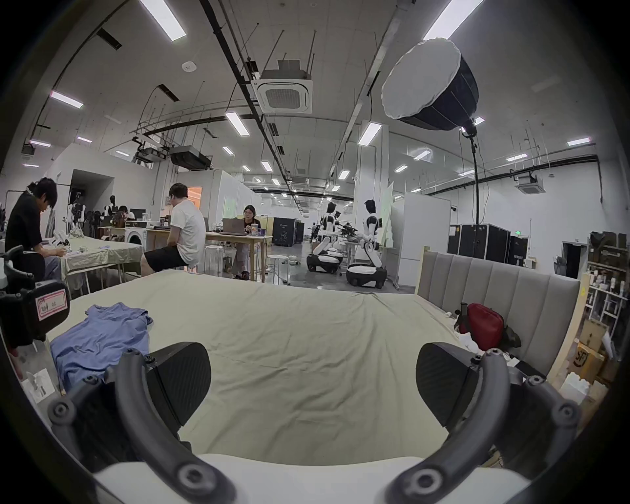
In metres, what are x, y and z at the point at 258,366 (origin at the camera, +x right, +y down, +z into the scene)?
(-0.161, 0.322, 0.449)

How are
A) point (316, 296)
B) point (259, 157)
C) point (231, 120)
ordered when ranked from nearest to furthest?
point (316, 296) → point (231, 120) → point (259, 157)

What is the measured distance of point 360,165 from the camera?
589.2 cm

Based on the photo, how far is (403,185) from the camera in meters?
7.174

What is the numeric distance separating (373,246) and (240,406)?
3182 mm

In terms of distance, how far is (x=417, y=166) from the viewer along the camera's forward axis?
6.719 meters

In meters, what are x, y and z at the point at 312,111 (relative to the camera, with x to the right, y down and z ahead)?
(-0.085, -4.760, 5.147)

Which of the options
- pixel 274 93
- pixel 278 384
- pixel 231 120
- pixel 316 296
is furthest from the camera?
pixel 231 120

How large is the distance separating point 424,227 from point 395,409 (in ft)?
10.969

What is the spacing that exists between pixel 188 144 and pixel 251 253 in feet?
23.720

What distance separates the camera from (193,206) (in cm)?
159.4

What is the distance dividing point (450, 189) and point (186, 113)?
1106.5 cm

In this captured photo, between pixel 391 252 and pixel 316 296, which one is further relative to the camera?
pixel 391 252

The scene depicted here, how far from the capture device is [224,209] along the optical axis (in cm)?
697.8

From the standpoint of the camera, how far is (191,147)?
486.4cm

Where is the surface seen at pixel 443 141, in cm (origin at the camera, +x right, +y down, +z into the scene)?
(492.1, -421.8, 521.2)

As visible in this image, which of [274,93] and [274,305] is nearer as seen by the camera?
[274,305]

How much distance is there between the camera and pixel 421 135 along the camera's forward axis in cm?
530.9

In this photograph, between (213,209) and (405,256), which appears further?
(213,209)

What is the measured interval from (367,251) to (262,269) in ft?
5.963

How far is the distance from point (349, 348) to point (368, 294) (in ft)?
2.296

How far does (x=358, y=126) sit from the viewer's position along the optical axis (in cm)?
574.9

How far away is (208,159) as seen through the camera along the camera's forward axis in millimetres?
6058
